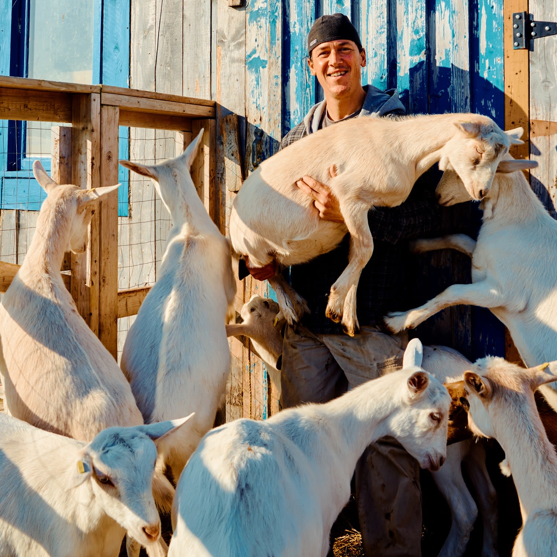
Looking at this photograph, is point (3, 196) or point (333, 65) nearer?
point (333, 65)

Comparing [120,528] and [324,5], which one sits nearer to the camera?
[120,528]

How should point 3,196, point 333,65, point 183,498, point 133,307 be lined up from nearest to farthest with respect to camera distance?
1. point 183,498
2. point 333,65
3. point 133,307
4. point 3,196

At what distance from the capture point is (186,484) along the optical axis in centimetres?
248

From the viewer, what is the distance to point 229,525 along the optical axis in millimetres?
2258

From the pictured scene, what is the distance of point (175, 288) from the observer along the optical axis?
370cm

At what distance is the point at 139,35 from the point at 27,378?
3.40 meters

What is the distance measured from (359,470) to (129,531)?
4.81 feet

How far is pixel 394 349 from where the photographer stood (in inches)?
143

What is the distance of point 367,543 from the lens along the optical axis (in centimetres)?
340

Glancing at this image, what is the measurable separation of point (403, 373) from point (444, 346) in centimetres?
100

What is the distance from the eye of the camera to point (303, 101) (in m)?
4.47

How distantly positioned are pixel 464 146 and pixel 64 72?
4725mm

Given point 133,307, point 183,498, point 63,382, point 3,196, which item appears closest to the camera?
point 183,498

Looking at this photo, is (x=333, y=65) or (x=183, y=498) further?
(x=333, y=65)

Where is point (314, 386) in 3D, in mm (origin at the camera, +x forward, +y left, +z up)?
(3880, -222, -661)

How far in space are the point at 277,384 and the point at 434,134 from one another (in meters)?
2.12

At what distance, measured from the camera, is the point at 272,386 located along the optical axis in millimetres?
4720

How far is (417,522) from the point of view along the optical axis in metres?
3.39

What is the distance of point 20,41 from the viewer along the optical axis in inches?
261

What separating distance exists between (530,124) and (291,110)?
5.46 feet

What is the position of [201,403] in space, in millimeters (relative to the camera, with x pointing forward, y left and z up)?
(3482, 426, -688)

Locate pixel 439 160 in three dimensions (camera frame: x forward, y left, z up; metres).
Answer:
(3.43, -0.88, 0.64)
